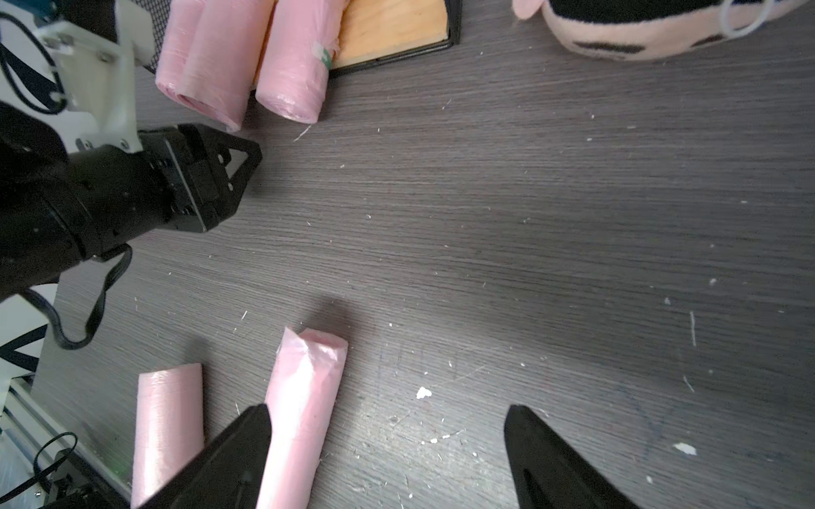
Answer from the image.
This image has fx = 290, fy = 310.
Report fingertip-to-pink roll at pixel x=171, y=391 range.
a. 20.2 inches b. 39.7 inches c. 10.3 inches
Answer:
c
